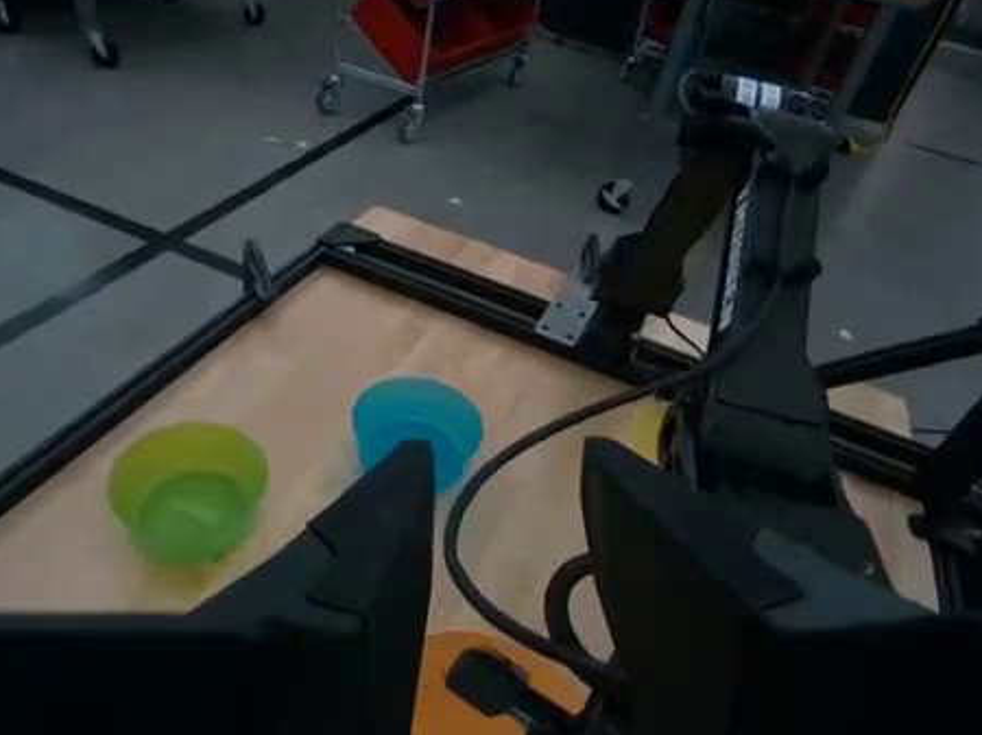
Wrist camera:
Does the lime green bowl surpass 20cm in width?
No.
i need the depth for the lime green bowl
(in centimetres)
59.2cm.
